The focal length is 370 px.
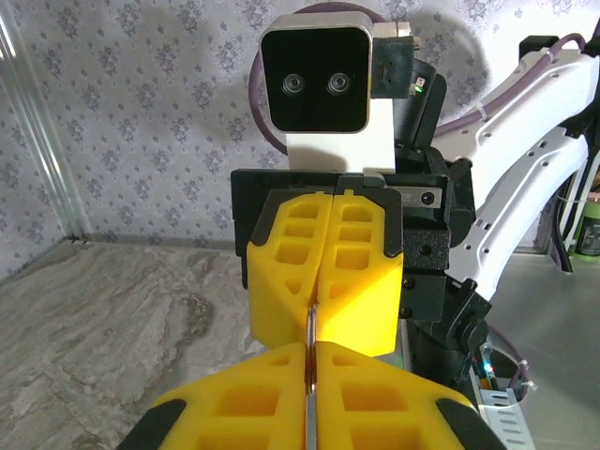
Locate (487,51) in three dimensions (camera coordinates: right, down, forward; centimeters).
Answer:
(28.6, -27.3, 56.8)

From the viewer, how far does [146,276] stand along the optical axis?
68.0cm

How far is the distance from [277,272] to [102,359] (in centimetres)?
51.4

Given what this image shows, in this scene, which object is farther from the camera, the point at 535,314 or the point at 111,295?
the point at 111,295

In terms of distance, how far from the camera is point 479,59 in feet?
1.89

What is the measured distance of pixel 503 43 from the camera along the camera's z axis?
56.0cm

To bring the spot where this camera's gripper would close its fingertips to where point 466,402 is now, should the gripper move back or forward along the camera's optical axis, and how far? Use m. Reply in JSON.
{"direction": "back", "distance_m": 0.029}

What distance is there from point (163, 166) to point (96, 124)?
0.16 metres

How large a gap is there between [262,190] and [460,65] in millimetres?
550

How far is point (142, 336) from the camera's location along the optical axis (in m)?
0.55

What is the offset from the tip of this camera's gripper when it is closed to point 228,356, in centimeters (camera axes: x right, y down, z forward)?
(-10.7, 14.6, 41.4)

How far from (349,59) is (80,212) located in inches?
35.43

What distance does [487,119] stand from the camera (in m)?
0.32

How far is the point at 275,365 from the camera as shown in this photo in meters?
0.08

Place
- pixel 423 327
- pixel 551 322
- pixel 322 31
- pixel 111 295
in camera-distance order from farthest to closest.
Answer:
pixel 111 295, pixel 551 322, pixel 423 327, pixel 322 31

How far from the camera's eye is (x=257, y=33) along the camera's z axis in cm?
61.8

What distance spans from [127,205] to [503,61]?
790 millimetres

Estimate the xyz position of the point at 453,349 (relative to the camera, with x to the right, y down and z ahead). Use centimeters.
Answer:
(16.3, 13.5, 40.0)

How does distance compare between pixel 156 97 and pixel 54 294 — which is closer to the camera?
pixel 54 294

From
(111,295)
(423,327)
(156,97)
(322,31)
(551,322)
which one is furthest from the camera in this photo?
(156,97)

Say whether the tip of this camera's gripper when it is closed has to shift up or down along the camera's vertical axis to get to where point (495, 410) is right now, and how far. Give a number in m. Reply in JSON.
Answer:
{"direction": "down", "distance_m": 0.179}

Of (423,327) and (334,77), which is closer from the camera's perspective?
(334,77)

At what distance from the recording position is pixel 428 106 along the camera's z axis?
0.794 ft

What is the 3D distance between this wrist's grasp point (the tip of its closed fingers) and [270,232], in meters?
0.05

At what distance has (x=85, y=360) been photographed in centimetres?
50.9

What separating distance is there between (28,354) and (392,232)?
611 mm

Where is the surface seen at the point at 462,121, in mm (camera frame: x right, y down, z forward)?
(139, -91, 321)
